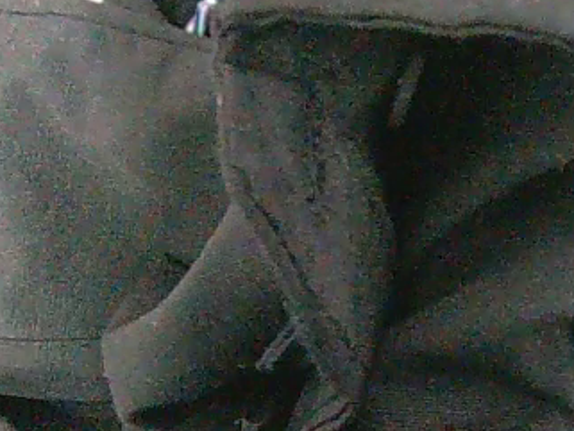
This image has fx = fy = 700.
I'd like to know which is nearer the camera: pixel 104,299 or pixel 310,261. For pixel 104,299 versus pixel 310,261, closer to the camera is pixel 310,261.
From where the camera sits, does pixel 261,67 lie nearer than pixel 56,235? Answer yes or no. yes
Let me know the depth of pixel 471,365. The distance between the lens and pixel 471,365 is 8.1 centimeters.
Pixel 494,120 is how far from the camera? The estimated depth of pixel 494,120 from the camera is 8.2 centimeters.
Compute the depth of pixel 464,285 in camera coordinates. Pixel 464,285 lies at roughly 8.2 centimeters from the camera.
Taking depth into account, what's the distance between pixel 494,120 and pixel 310,261? A string stretched from pixel 494,120 to pixel 310,261 would measure 2.8 centimeters.
